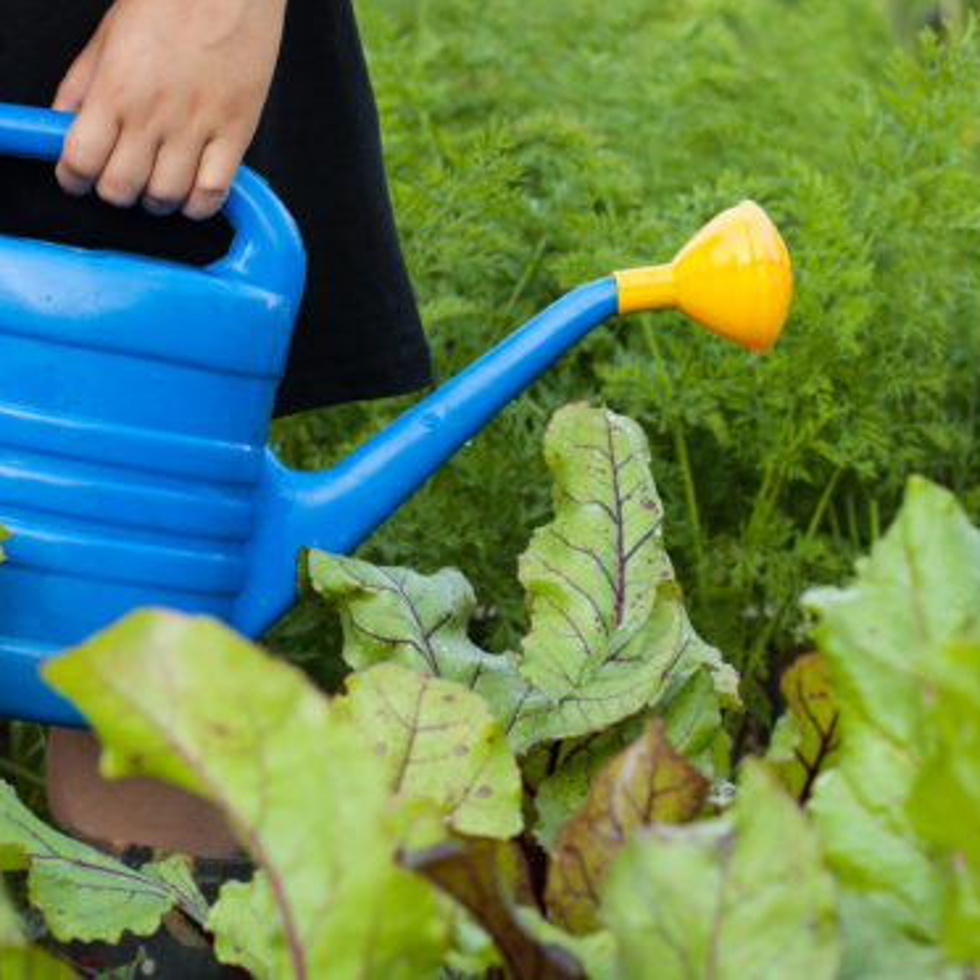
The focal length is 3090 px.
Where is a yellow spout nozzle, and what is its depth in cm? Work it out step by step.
Location: (723, 280)
Endpoints: (617, 291), (791, 272)
Apparent span = sqrt((791 - 617)^2 + (291 - 272)^2) = 175 px
Actual span ≈ 6.8 cm
Distance = focal length * actual span / apparent span = 3090 * 6.8 / 175 = 120.1 cm
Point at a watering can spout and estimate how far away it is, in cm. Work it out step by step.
Location: (472, 396)
Endpoints: (235, 617), (773, 233)
Apparent span = sqrt((773 - 235)^2 + (617 - 233)^2) = 661 px
Actual span ≈ 26.4 cm
Distance = focal length * actual span / apparent span = 3090 * 26.4 / 661 = 123.4 cm
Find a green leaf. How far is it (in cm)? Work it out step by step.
Location: (904, 686)
Endpoints: (868, 944), (957, 507)
Apparent span = sqrt((957 - 868)^2 + (944 - 507)^2) = 446 px
Actual span ≈ 15.0 cm
Distance = focal length * actual span / apparent span = 3090 * 15.0 / 446 = 103.9 cm
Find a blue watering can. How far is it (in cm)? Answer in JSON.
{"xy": [111, 412], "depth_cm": 117.9}
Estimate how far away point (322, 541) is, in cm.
124.3
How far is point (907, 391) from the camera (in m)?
1.556
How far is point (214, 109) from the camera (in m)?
1.208
